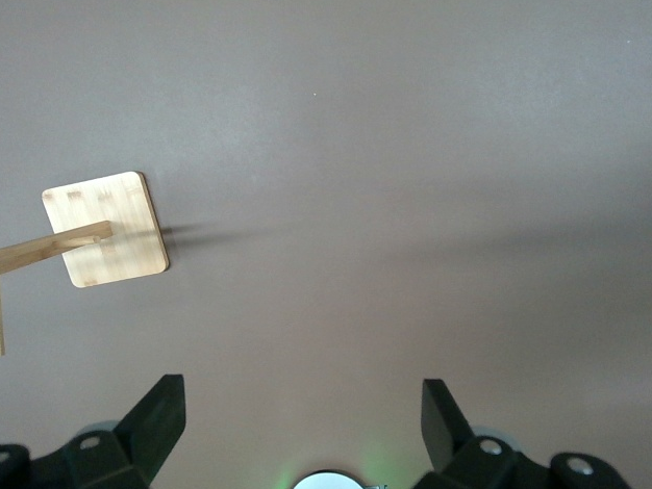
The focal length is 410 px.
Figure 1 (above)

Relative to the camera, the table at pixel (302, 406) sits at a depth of 68.8 centimetres.
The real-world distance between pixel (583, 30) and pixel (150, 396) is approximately 67.4 centimetres.
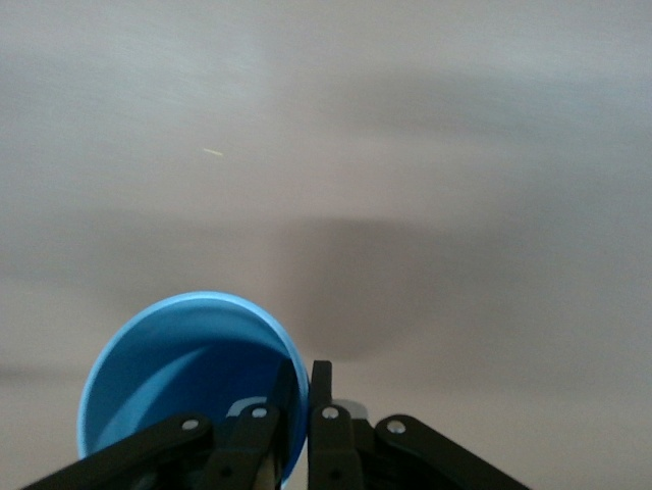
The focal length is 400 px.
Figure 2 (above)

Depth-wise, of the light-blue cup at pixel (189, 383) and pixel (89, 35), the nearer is the light-blue cup at pixel (189, 383).
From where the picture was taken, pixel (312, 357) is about 31.7 centimetres away.
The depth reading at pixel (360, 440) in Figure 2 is 11.4 centimetres.
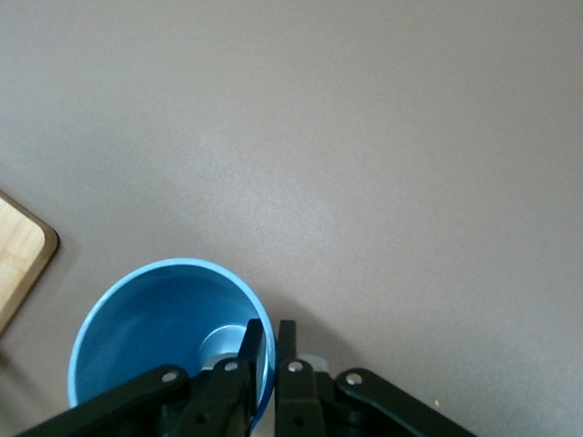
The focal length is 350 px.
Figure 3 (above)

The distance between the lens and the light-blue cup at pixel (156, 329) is 17.9 centimetres.
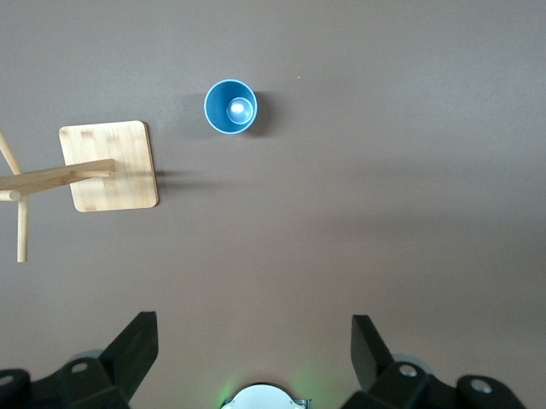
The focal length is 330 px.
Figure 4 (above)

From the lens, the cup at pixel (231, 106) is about 58.9 centimetres away.
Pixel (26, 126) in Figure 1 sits 60.5 centimetres from the camera.
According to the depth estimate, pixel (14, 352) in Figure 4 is 72.1 centimetres from the camera.
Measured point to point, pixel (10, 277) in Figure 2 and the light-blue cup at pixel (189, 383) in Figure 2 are 19.8 centimetres apart.
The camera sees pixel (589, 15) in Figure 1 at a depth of 54.2 centimetres.
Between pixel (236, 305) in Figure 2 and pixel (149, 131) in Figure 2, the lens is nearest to pixel (236, 305) in Figure 2.
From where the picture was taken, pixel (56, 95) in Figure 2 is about 24.1 centimetres away.
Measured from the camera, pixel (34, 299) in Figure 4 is 69.0 centimetres away.
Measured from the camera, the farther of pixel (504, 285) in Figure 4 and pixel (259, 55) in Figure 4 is pixel (504, 285) in Figure 4.
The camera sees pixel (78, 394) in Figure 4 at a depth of 9.4 centimetres.
